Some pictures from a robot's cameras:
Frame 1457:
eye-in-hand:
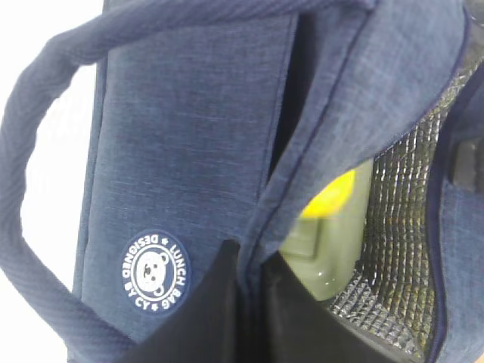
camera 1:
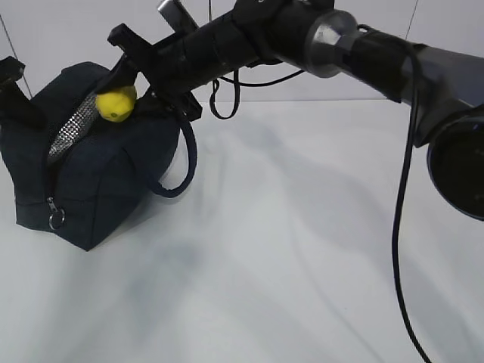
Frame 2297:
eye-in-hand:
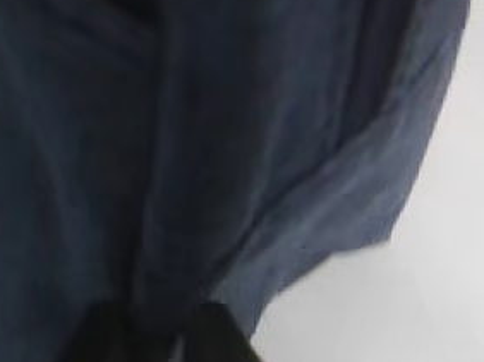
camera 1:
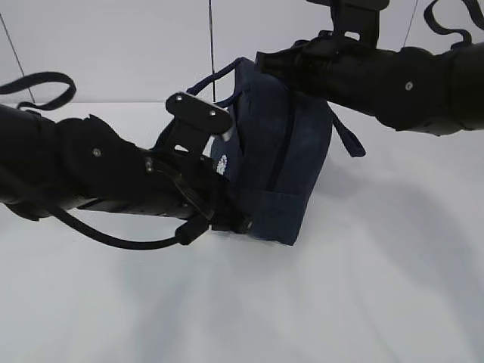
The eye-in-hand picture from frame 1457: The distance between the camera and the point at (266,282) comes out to 9 centimeters.
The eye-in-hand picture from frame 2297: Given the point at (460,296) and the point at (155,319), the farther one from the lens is the point at (460,296).
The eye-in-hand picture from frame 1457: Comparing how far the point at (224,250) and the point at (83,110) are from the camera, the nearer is the point at (224,250).
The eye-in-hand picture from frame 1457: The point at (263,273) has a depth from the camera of 10 centimeters.
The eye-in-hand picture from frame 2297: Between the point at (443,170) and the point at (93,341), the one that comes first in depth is the point at (93,341).
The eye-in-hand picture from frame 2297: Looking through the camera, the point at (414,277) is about 25 centimeters away.
